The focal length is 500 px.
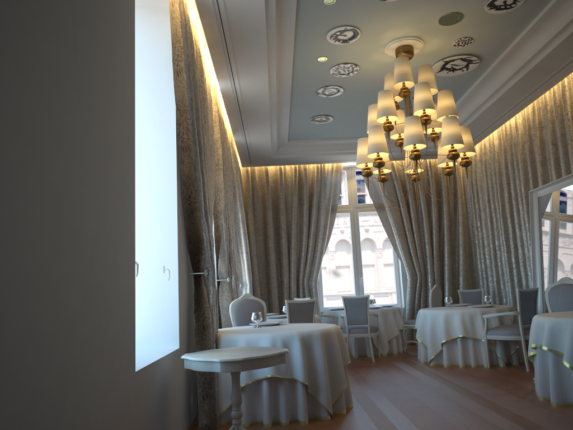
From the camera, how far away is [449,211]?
36.4 ft

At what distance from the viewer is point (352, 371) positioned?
292 inches

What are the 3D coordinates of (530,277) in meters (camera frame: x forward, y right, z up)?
(8.58, 4.22, -1.08)

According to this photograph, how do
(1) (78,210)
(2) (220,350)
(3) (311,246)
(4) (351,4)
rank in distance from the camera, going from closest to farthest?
(1) (78,210) → (2) (220,350) → (4) (351,4) → (3) (311,246)

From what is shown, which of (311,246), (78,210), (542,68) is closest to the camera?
(78,210)

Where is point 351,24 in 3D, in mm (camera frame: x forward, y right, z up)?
(5921, 771, 2267)

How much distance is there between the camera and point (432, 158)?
1127 centimetres

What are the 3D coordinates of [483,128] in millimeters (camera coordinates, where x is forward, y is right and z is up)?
(9270, 3674, 1615)

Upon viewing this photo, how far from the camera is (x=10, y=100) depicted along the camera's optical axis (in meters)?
1.71

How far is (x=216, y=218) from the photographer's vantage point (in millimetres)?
7129

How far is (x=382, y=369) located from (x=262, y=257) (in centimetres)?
437

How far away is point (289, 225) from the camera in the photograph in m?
11.2

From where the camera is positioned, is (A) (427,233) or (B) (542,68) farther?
(A) (427,233)

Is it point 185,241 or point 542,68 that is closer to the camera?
point 185,241

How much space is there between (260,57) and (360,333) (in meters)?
4.83

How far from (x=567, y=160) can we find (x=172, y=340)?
631cm

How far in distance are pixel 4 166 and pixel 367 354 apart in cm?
817

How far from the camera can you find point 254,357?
3.55 metres

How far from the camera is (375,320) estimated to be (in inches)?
360

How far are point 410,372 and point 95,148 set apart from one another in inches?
234

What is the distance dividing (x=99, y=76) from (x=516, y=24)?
5.39 metres

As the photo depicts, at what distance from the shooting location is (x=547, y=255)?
294 inches
